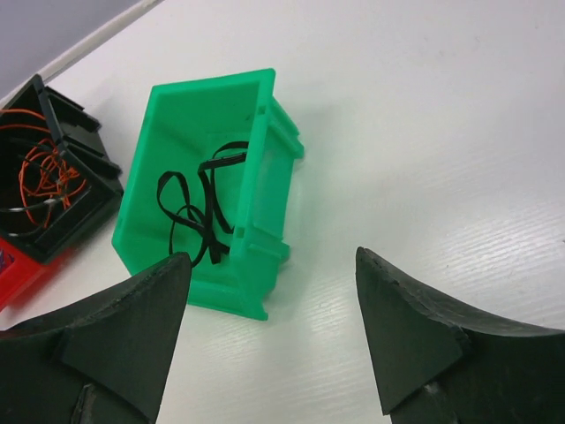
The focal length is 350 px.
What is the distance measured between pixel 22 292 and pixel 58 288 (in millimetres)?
66

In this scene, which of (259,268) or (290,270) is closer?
(259,268)

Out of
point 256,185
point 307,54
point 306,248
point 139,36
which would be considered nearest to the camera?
point 256,185

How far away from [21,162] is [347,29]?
0.425 meters

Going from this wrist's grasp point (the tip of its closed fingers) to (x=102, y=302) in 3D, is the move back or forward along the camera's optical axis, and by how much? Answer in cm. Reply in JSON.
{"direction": "back", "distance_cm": 5.9}

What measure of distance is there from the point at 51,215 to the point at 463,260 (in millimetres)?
442

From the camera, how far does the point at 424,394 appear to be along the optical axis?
79 mm

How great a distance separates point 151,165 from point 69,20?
0.378 meters

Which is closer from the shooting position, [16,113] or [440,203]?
[440,203]

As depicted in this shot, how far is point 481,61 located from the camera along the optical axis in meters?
0.272

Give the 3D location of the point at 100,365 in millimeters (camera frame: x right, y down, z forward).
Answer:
(-41, 34, 77)

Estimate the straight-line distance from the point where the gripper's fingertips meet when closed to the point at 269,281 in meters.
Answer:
0.131

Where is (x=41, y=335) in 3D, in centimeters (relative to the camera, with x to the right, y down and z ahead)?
(-4.3, 2.2, 6.2)

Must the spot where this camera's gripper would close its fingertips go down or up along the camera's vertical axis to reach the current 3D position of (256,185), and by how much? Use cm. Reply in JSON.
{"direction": "up", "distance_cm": 3.9}

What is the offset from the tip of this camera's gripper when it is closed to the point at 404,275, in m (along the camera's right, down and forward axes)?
(0.044, 0.000, -0.037)

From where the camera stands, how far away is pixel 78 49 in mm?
534

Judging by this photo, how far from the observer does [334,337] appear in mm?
261

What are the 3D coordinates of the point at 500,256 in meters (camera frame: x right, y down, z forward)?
(0.146, 0.028, 0.232)

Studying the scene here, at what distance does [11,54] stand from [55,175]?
25.4 centimetres

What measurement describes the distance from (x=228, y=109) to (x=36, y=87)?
0.816 ft

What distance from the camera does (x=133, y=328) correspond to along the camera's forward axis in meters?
0.094

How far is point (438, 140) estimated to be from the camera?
0.269m

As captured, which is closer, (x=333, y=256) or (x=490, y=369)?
(x=490, y=369)

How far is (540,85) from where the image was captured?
0.250 m

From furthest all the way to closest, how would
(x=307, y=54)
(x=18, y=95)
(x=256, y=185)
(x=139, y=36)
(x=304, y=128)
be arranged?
(x=139, y=36), (x=18, y=95), (x=307, y=54), (x=304, y=128), (x=256, y=185)

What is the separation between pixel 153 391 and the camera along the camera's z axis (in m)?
0.107

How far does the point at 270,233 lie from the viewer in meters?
0.261
